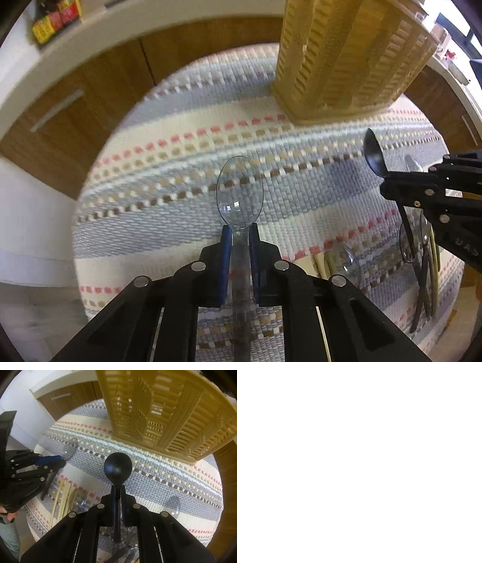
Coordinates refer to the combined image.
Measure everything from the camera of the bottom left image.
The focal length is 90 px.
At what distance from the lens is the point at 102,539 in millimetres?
112

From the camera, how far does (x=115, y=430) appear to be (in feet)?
0.44

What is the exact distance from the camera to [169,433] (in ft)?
0.29

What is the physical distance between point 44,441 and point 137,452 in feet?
0.80

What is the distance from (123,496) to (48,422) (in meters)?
0.62

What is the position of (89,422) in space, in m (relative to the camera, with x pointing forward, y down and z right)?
(0.175, -0.095, -0.063)

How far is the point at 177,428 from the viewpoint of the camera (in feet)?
0.25

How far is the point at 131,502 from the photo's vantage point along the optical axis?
86 millimetres

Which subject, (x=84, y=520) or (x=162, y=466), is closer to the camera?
(x=84, y=520)

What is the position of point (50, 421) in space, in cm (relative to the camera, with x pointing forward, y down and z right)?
(41.0, -29.0, -43.2)

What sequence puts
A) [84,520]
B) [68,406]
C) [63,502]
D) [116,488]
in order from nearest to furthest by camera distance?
1. [84,520]
2. [116,488]
3. [63,502]
4. [68,406]

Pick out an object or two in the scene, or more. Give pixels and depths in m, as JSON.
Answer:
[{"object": "tan slotted caddy", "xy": [163, 414], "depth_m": 0.070}]

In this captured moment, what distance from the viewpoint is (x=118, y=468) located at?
115 millimetres

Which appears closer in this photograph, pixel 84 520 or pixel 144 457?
pixel 84 520

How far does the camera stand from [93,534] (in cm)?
4.6

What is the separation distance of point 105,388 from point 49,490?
198 millimetres

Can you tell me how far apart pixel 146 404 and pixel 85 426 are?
148mm

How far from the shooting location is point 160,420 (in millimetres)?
79
